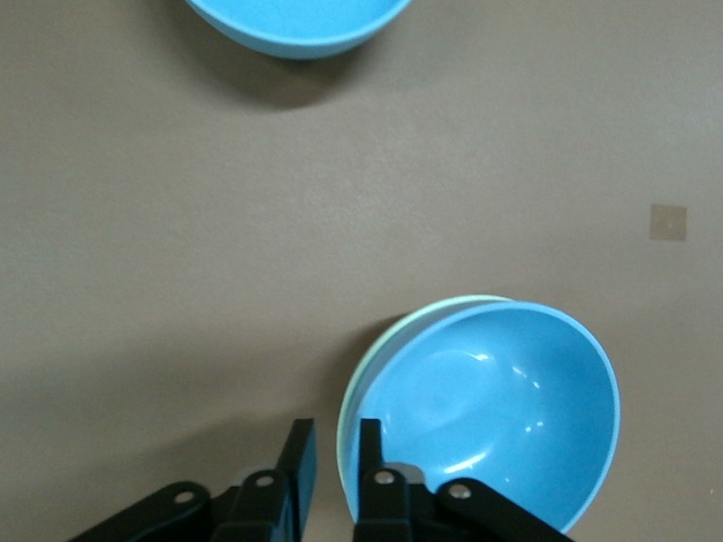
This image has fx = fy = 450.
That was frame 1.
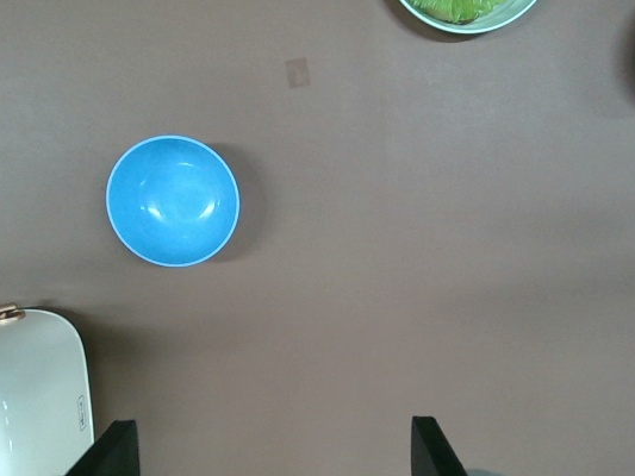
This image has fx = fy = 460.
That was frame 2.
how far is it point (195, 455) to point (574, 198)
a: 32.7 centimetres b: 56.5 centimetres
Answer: b
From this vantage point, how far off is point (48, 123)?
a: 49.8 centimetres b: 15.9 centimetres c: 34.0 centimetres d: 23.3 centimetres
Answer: a
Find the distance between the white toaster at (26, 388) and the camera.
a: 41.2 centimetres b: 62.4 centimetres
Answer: a
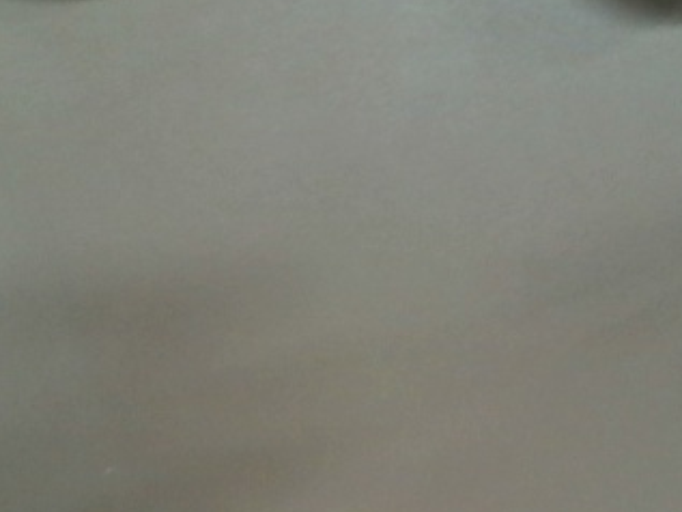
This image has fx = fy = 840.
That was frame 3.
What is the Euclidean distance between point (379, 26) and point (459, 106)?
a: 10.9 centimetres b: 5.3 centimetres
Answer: b
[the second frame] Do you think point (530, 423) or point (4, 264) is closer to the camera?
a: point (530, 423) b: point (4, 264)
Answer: b
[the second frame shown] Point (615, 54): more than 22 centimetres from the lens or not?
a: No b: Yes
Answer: b
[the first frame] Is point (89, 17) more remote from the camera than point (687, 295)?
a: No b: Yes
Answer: a
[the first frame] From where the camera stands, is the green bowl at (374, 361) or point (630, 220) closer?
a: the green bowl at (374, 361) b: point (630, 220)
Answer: a
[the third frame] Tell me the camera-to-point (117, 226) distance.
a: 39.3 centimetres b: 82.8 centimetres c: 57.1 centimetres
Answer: a
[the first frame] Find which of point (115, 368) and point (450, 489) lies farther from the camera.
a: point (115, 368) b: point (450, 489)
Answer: a
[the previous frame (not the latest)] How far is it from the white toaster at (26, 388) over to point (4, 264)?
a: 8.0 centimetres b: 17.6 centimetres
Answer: b
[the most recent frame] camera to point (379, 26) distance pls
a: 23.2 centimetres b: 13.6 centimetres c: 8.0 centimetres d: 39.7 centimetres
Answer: d
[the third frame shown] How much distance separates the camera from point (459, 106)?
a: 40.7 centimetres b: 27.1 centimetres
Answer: a
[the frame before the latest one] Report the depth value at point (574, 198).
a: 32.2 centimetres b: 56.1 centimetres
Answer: b
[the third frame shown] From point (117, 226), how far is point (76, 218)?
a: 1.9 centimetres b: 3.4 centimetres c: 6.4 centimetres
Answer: a
